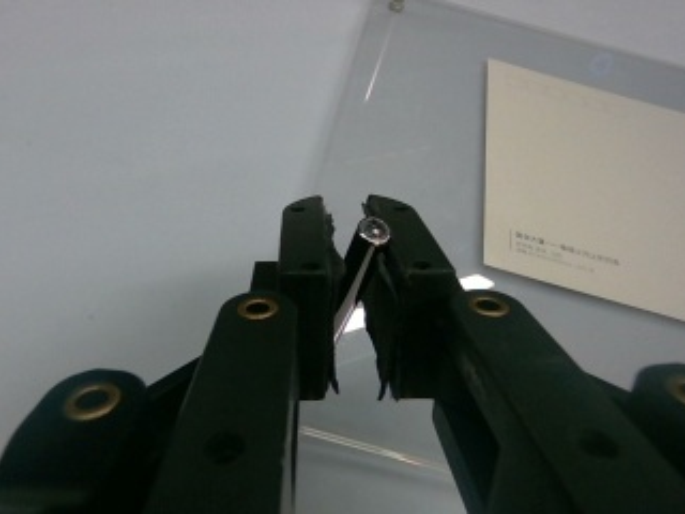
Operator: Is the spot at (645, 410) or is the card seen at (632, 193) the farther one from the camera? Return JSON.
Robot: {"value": "card seen at (632, 193)"}
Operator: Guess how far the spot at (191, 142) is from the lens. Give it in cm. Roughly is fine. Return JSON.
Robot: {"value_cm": 18}
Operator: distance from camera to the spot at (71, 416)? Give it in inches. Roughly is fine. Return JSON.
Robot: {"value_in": 2}
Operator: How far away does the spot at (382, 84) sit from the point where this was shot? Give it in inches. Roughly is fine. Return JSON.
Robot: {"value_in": 9}
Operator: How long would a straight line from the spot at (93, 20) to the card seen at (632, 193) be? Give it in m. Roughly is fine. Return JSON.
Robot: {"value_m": 0.25}
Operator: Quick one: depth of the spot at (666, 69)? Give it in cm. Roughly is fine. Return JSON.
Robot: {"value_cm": 28}
